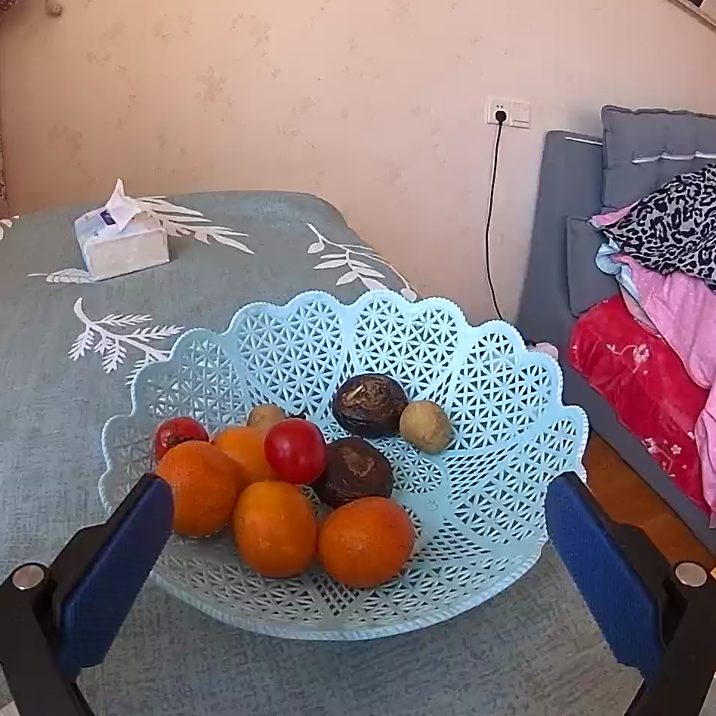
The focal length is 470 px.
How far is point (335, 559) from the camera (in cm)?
16.5
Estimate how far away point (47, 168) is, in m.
1.023
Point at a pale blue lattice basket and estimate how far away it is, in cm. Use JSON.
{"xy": [475, 499], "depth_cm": 21.0}
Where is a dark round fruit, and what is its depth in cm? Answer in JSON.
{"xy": [370, 403], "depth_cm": 25.0}
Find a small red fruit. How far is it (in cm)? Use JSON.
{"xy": [294, 448], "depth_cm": 19.2}
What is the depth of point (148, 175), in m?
1.137
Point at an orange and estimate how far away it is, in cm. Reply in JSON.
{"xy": [366, 540], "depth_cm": 16.4}
